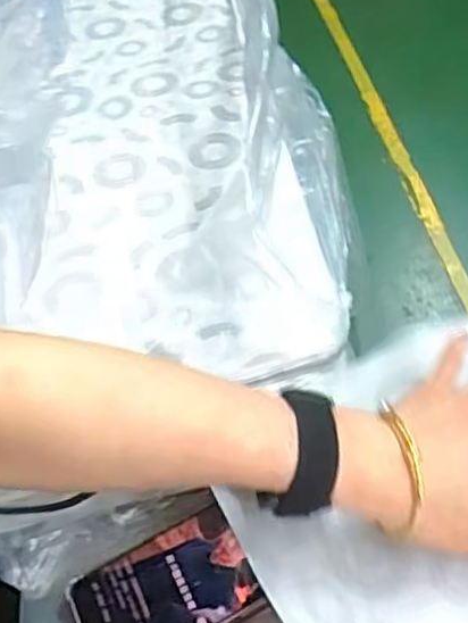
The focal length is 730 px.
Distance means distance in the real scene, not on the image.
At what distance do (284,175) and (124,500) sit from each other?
0.29 metres

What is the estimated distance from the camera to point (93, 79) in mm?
781

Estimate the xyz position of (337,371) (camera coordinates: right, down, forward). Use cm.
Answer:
(7.2, 4.1, 50.0)

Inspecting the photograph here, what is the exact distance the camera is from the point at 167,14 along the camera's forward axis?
84.4 cm

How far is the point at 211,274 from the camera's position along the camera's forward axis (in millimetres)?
526

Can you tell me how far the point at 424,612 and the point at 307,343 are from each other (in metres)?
0.19

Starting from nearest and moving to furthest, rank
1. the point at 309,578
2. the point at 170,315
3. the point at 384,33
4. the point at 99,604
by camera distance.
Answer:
the point at 309,578
the point at 99,604
the point at 170,315
the point at 384,33

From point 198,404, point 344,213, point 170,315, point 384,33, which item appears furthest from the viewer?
point 384,33

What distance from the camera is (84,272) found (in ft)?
1.95

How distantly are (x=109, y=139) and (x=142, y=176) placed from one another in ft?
0.25

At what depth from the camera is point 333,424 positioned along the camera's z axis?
13.91 inches

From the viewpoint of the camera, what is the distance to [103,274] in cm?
58.6

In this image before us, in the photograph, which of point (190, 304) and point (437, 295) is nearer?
point (190, 304)

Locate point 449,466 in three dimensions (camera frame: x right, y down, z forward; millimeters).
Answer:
(111, 80, 370)

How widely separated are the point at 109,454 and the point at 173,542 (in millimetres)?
217

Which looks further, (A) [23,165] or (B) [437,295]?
(B) [437,295]

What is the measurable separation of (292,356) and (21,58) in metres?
0.52

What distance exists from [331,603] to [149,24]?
694 millimetres

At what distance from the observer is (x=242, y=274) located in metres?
0.52

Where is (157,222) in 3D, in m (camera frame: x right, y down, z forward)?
(-0.064, -0.075, 0.616)

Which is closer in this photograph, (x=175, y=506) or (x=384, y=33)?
(x=175, y=506)

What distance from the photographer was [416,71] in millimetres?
1326

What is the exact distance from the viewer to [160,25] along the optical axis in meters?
0.83
